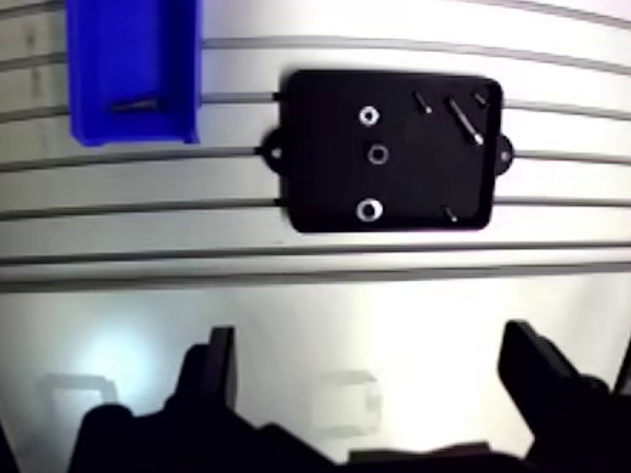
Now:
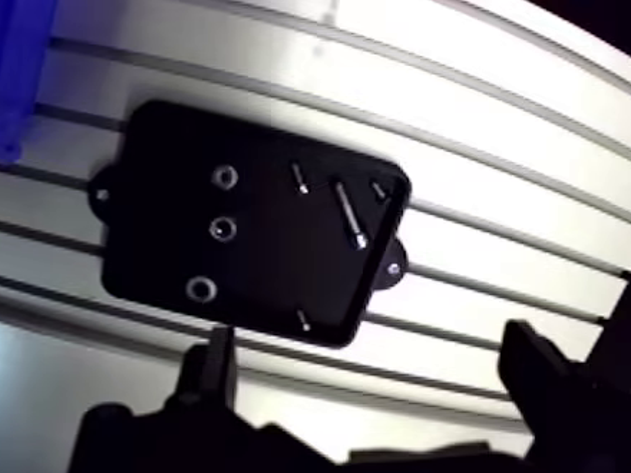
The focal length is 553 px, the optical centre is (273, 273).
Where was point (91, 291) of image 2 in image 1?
[279, 237]
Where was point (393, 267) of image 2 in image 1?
[504, 155]
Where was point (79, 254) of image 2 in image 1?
[263, 209]
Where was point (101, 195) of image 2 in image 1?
[275, 153]
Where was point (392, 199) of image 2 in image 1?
[490, 104]
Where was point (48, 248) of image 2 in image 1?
[234, 212]
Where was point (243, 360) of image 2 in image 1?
[409, 264]
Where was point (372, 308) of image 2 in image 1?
[497, 193]
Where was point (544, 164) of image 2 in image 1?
[585, 51]
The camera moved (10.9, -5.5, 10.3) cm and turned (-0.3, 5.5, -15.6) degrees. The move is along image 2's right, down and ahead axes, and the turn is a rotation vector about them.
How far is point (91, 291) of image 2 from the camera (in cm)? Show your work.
In image 1: (279, 237)
Lens distortion: too large to triangulate
Depth ≈ 42.6 cm
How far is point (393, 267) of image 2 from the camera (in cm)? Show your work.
In image 1: (504, 155)
Lens distortion: too large to triangulate
Depth ≈ 40.8 cm
